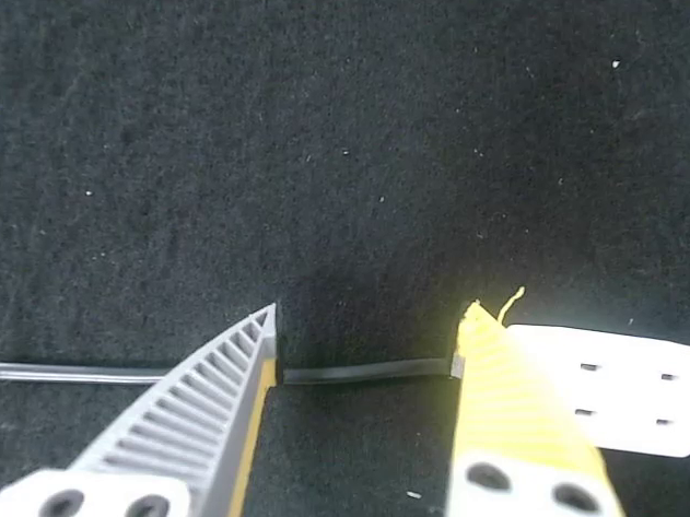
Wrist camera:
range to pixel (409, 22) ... 15.5 cm
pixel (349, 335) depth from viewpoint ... 14.7 cm
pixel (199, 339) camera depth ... 14.2 cm
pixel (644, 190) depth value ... 15.9 cm
